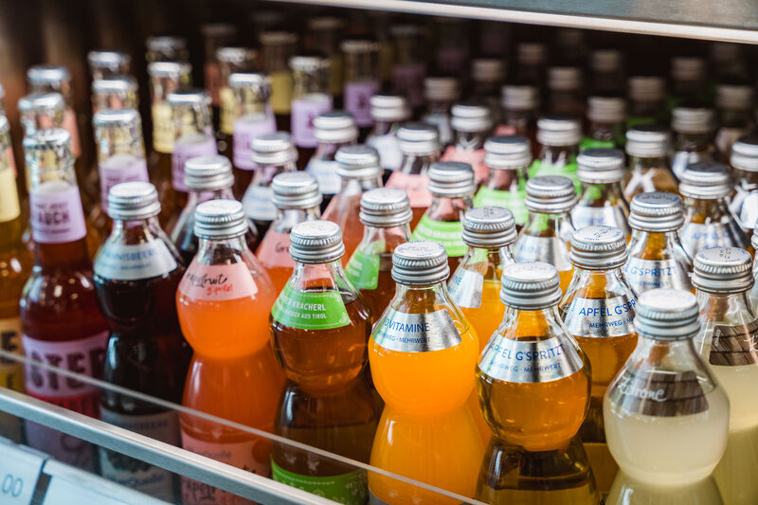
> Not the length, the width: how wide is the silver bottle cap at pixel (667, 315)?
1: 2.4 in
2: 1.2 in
2
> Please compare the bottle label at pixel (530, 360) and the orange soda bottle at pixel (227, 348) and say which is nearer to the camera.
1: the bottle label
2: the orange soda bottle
1
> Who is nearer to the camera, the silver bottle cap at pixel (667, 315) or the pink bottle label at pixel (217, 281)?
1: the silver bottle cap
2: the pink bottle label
1
